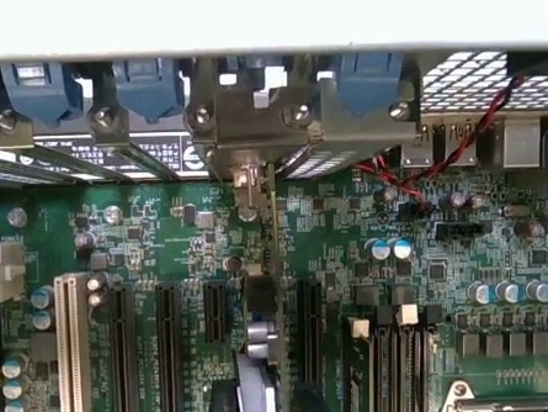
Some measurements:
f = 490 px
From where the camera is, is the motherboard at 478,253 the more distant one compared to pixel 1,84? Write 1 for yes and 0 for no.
1

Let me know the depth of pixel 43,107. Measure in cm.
8.9 centimeters.

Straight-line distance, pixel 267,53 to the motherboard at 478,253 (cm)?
18.7 centimeters.

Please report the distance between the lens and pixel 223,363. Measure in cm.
20.9 centimeters.

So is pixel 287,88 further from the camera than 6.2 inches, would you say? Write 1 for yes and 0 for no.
0

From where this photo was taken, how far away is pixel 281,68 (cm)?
10.1 centimeters.

